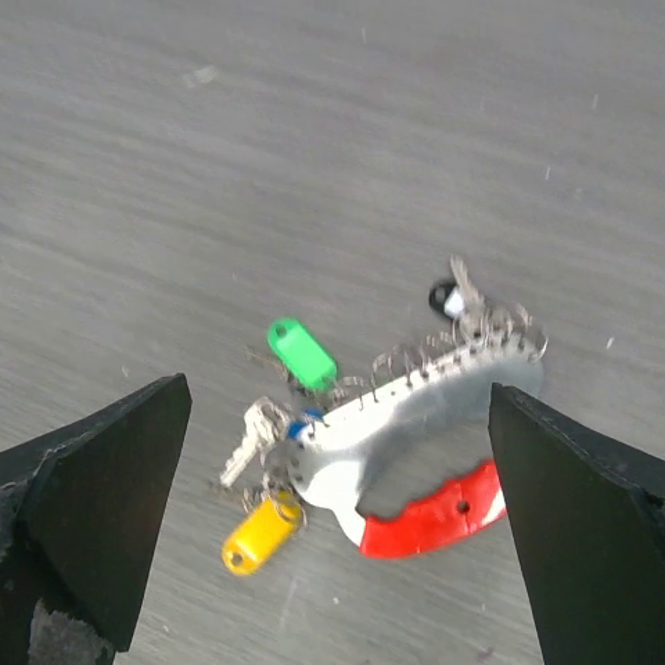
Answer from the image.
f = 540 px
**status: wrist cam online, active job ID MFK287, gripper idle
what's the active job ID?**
The active job ID is MFK287.

**Estimate the camera's range to the red grip @ [434, 511]. (in millimetres)**
approximately 283 mm

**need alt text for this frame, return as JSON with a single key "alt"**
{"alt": "Metal key holder with a red grip, holding keys and colored tags on a gray surface between two dark gripper fingers"}

**What lateral offset separates the red grip @ [434, 511] from the gripper's fingertips? (in millimetres)**
right 49 mm

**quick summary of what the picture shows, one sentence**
A curved metal key ring with a red handle, carrying several keys and colored plastic tags, lies on a gray streaked surface between two dark gripper fingers.

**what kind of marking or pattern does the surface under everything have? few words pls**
faint streaky grain lines

